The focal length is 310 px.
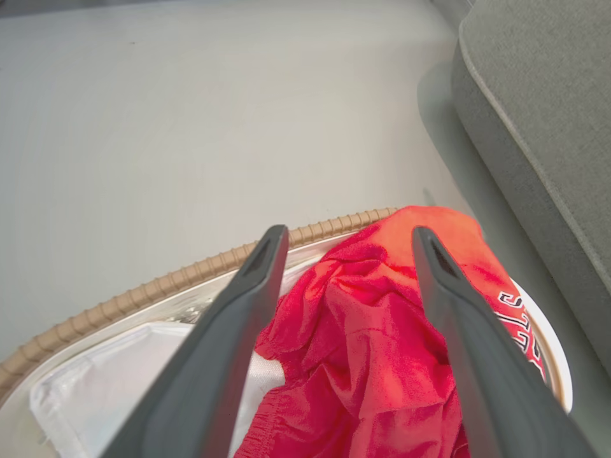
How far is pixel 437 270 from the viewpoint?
3.32 inches

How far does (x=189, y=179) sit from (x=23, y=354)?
0.740 ft

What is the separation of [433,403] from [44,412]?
0.194m

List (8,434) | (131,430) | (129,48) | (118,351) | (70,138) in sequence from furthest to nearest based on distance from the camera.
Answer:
(129,48) > (70,138) > (118,351) > (8,434) > (131,430)

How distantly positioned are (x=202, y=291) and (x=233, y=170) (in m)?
0.198

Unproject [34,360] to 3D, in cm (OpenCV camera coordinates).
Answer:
(-12.3, 6.0, 15.1)

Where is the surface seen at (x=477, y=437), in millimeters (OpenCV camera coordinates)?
(34, 42, 58)

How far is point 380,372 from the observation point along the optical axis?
0.158 metres

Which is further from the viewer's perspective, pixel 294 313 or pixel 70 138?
pixel 70 138

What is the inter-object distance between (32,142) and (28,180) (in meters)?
0.043

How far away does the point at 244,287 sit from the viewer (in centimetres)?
8.4

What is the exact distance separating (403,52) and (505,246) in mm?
340

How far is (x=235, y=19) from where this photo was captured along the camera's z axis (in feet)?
1.401

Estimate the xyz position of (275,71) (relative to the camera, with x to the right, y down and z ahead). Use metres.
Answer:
(-0.039, -0.210, 0.413)

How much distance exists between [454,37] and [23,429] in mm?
694

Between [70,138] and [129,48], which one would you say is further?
[129,48]

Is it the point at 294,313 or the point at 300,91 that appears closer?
the point at 294,313

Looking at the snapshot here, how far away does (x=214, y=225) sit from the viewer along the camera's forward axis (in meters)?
0.334

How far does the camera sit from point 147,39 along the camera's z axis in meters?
0.390

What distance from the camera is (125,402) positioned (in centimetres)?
20.2

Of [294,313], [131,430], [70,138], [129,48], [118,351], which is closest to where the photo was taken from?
[131,430]

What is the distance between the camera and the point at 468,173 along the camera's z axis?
16.54 inches

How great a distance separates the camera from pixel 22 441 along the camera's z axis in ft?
0.507
